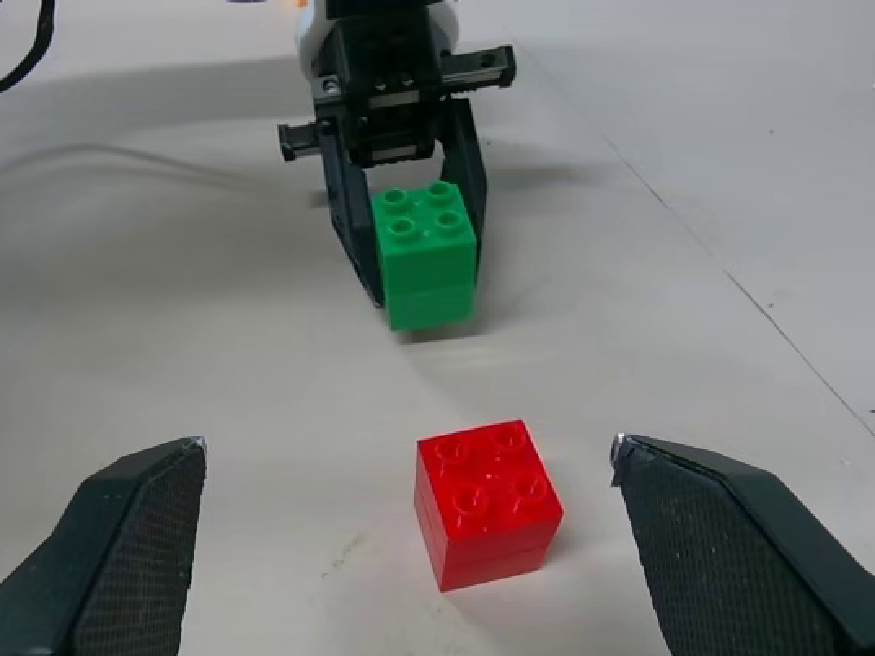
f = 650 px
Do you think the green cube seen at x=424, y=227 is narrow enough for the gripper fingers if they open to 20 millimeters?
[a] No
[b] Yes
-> a
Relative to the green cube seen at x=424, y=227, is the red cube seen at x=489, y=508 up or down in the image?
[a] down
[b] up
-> a
